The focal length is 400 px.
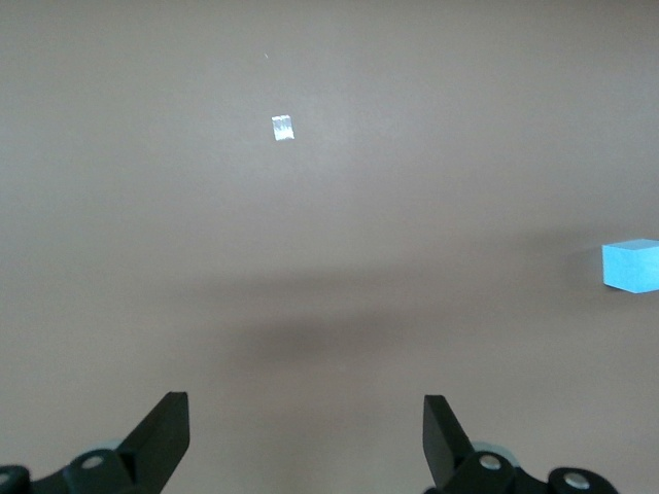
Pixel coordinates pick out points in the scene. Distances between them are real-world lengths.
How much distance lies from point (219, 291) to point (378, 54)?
1.262 ft

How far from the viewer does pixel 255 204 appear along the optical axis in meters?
0.54

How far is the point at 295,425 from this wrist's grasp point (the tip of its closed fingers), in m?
0.47

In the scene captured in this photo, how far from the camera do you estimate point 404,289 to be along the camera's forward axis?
57.0cm

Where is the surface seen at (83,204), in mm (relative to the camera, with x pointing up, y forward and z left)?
(64, 533, 335)

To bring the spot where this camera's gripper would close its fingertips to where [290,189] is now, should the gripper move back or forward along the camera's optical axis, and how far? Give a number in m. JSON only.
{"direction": "forward", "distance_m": 0.378}

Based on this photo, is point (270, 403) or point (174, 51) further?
point (270, 403)

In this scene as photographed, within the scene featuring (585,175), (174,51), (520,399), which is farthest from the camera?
(520,399)

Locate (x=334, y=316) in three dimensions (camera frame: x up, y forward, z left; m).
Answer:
(-0.093, 0.572, -0.002)

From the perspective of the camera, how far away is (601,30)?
0.53 m

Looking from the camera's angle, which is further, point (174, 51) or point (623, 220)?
point (623, 220)

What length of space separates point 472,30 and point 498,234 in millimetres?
274

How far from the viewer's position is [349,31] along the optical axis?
0.51m

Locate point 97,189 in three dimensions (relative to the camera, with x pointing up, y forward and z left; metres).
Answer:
(0.083, 0.531, 0.315)

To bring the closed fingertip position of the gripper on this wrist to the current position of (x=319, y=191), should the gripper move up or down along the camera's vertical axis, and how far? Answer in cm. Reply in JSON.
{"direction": "up", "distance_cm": 14.3}

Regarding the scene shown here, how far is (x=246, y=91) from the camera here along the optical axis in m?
0.52

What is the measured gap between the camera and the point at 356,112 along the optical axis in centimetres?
52.8

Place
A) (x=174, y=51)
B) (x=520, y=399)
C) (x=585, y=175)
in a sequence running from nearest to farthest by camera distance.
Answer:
(x=174, y=51) → (x=585, y=175) → (x=520, y=399)

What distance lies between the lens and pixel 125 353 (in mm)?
567

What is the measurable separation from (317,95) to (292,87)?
33 mm

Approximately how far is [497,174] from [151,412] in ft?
1.75

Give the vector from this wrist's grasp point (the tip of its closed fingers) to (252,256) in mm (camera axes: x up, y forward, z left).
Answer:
(55, 390, 101)

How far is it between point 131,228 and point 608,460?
79.8cm

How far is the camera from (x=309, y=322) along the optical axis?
0.57 m

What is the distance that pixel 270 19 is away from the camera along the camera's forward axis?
505mm

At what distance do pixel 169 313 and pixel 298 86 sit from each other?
1.172ft

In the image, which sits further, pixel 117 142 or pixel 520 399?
pixel 520 399
